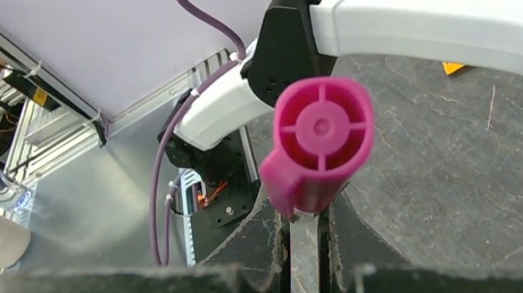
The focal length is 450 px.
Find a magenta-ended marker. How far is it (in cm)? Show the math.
Location: (323, 114)
Opposite edges: (275, 136), (366, 159)
Apparent size = √((366 - 275)² + (159 - 136)²) = 94 px
True size ≈ 1.7 cm
Depth = focal length · true size / apparent size = 450 · 1.7 / 94 = 8.1 cm
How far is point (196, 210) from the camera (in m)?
0.654
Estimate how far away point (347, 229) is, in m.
0.096
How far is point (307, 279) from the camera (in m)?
0.509
